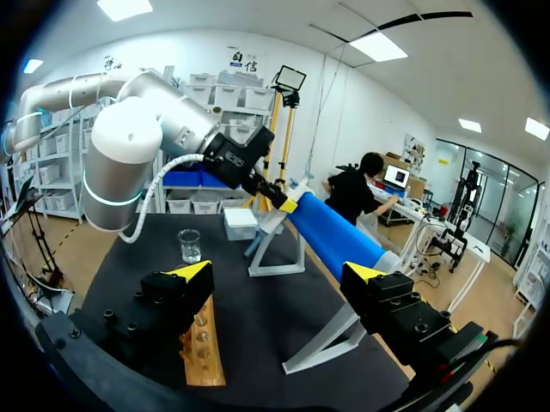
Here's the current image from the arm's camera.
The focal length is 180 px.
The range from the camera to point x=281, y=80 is 1.4 m.
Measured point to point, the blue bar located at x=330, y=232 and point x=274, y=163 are 2.3 m apart.
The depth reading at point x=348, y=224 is 0.2 m.
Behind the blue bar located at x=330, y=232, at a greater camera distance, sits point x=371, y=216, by 1.4 m.
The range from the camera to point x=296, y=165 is 2.6 m.
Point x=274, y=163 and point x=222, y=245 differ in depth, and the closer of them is point x=222, y=245.
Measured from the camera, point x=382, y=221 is 3.0 m away.
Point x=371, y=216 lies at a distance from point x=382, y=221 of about 1.7 m.
